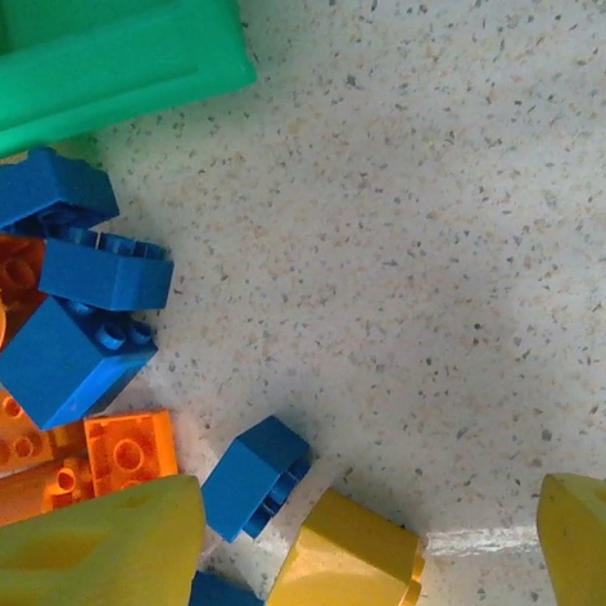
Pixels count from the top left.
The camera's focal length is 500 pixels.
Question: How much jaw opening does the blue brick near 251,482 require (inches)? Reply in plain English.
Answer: The blue brick near 251,482 measures 1.0 in across.

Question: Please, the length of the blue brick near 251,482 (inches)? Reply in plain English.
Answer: The estimate for the length of the blue brick near 251,482 is 1.6 in.

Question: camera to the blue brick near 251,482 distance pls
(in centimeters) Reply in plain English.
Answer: The camera is separated from the blue brick near 251,482 by 16.2 cm.

